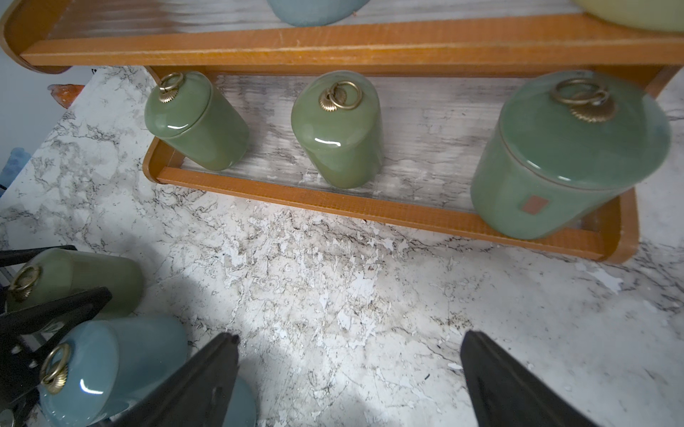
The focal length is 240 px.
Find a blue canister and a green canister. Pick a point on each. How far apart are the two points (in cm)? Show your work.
Blue canister: pixel (115, 358), depth ~ 19.1 cm
Green canister: pixel (336, 110), depth ~ 17.9 cm
Offset across the image ~ 25.3 cm
Depth offset = 19.1 - 17.9 = 1.2 cm
Distance = sqrt(offset across the image**2 + depth offset**2) = sqrt(25.3**2 + 1.2**2) = 25.3 cm
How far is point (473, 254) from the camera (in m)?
0.225
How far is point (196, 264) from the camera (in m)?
0.286
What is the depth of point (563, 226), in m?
0.173
